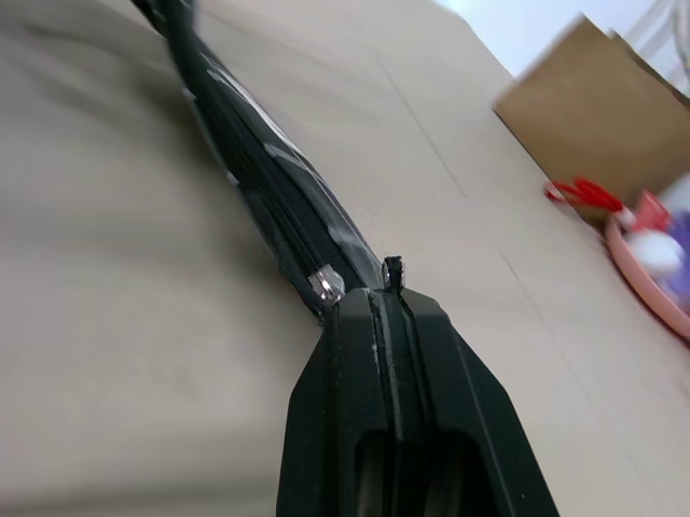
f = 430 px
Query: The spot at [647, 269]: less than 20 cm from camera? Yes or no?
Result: No.
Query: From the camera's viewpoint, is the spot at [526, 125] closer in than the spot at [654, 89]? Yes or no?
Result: No.
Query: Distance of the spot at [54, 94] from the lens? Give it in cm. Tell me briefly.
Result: About 21.6 cm from the camera.
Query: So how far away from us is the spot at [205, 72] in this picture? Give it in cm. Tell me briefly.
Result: Close to 18.5 cm.
